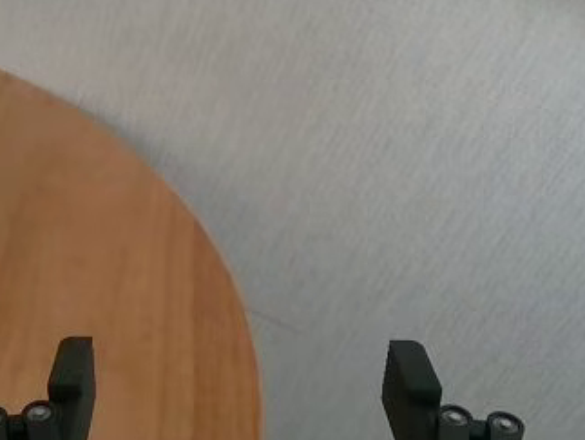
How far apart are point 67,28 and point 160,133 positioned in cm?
11.1

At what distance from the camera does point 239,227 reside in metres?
0.595

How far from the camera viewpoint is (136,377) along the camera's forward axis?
34.6 cm

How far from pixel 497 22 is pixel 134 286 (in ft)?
0.988

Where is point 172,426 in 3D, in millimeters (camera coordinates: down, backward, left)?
(95, -332, 56)

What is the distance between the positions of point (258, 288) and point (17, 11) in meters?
0.304

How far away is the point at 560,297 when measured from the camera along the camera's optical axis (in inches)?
23.11

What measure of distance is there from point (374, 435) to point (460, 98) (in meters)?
0.320

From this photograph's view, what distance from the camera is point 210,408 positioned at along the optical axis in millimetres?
351

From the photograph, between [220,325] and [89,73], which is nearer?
[220,325]

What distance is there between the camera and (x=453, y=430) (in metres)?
0.143

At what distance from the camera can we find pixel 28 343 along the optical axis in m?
0.334

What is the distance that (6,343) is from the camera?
1.078 feet

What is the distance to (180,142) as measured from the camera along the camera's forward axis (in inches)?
22.39

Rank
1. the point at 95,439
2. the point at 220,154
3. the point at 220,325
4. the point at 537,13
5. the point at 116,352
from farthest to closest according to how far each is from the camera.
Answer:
the point at 220,154, the point at 537,13, the point at 220,325, the point at 116,352, the point at 95,439

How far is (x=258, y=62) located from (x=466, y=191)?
0.183 m

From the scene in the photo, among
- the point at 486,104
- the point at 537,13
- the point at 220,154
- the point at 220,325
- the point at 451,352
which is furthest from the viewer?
the point at 451,352

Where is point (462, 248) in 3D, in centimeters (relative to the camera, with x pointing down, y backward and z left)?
(2.1, -57.8, -12.9)

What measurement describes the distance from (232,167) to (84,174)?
134mm

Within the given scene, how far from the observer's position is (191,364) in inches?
14.57

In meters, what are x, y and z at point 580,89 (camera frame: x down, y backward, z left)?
(-0.090, -0.512, -0.195)

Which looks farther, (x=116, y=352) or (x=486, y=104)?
(x=486, y=104)

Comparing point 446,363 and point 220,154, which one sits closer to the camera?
point 220,154
